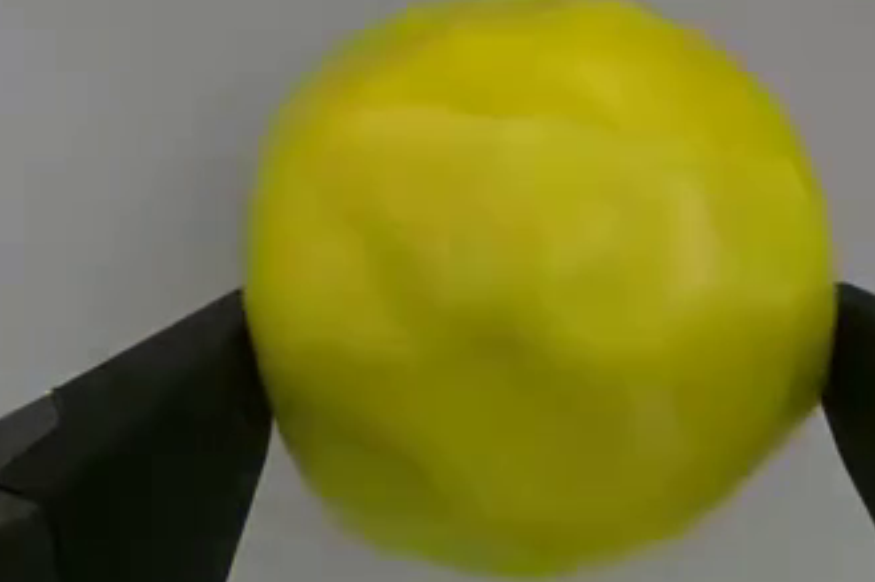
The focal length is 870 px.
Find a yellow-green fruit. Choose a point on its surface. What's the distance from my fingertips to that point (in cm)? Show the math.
Where the fingertips would meet: pixel (536, 326), depth: about 11.0 cm
Yellow-green fruit: pixel (541, 264), depth: about 8.1 cm
Forward = object depth - fingertip depth = 8.1 - 11.0 = -2.9 cm
Right of the fingertips: about -0.2 cm
Down from the fingertips: about -1.1 cm
Straight-line distance = sqrt(forward^2 + right^2 + down^2) = sqrt((-2.9)^2 + (-0.2)^2 + (-1.1)^2) = 3.1 cm
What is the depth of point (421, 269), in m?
0.083
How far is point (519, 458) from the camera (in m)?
0.083
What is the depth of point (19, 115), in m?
0.144
